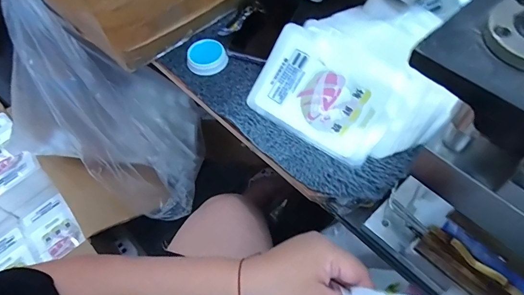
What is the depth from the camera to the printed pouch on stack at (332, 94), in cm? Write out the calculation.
Edges: (265, 63), (388, 128)
True size across the line of sight ≈ 19.1 cm
Size in pixels = √((388 - 265)² + (128 - 63)²) = 139 px
Focal length ≈ 370 px
Depth = focal length · true size / size in pixels = 370 · 19.1 / 139 = 50.8 cm
